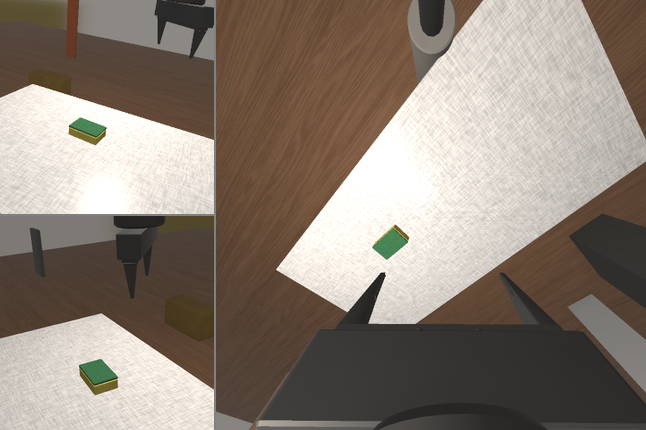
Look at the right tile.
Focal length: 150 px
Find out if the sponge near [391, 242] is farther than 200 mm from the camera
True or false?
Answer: True
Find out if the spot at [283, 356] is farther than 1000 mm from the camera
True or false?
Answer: True
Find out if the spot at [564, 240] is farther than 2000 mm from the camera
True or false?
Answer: False
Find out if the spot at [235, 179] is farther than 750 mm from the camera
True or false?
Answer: True
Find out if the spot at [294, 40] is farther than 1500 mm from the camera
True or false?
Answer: False
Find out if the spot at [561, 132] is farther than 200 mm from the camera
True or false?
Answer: True
